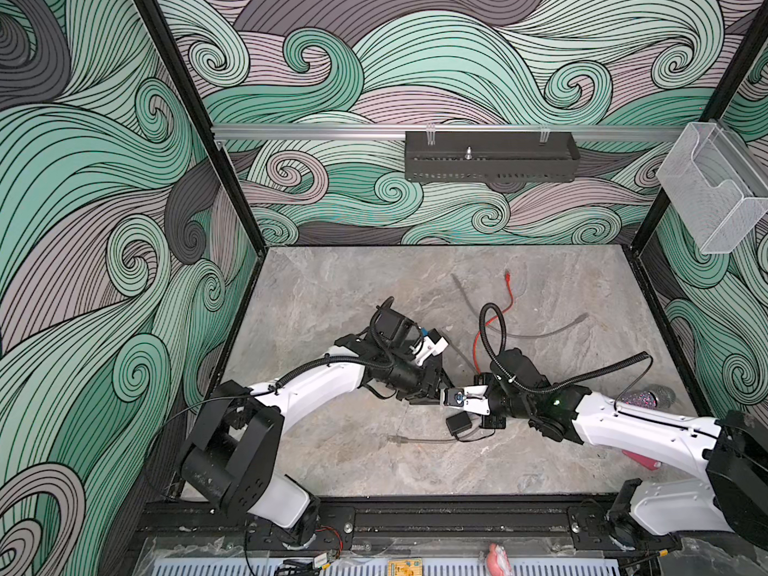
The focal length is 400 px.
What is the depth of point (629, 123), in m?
0.987
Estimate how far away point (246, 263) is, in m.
1.204
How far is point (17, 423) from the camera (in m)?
0.541
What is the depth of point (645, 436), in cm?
50.5
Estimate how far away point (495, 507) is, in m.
0.782
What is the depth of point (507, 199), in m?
1.176
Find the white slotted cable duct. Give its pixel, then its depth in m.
(165, 571), 0.707 m
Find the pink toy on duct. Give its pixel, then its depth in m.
(499, 563), 0.668 m
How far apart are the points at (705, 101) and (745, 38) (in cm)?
14.0
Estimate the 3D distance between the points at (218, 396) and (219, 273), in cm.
69.8
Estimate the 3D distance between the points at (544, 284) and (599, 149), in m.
0.390
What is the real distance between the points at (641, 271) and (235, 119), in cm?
123.9
